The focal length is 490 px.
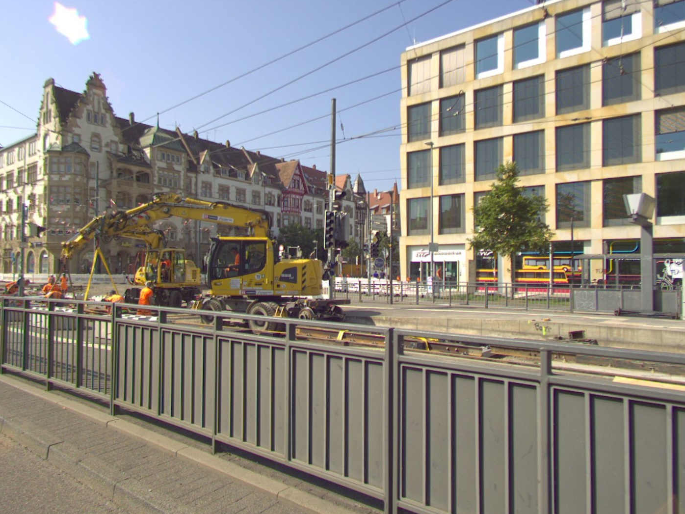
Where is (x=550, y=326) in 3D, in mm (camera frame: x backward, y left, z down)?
(-12238, -4991, 1631)

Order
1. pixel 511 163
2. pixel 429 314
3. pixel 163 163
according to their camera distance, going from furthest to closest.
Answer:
pixel 163 163 → pixel 511 163 → pixel 429 314

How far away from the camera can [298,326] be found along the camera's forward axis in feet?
48.6

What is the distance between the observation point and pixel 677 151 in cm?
2996

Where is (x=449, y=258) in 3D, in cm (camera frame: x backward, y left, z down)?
(-3809, -812, 12)

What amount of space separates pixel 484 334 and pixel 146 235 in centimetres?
1716

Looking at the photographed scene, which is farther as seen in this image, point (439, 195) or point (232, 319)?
point (439, 195)

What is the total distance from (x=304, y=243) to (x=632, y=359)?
70.9m

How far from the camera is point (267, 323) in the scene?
14.8m

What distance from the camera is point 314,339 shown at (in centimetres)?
1343

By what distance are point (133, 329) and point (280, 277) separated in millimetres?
7014

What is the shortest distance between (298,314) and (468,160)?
85.4ft

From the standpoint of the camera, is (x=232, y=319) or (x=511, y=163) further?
(x=511, y=163)

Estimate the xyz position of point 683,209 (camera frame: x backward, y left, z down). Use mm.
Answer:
(-29681, -19501, -2651)

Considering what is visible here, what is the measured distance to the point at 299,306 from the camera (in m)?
14.9

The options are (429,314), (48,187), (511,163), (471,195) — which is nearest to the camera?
(429,314)

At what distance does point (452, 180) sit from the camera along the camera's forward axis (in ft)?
125

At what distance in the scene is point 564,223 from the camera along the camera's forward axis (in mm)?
33446

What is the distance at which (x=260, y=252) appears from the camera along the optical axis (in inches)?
613

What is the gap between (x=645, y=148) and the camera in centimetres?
3067

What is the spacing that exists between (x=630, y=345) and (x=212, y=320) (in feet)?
38.8

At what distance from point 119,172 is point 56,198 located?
29.2 ft

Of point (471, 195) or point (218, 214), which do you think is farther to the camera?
point (471, 195)
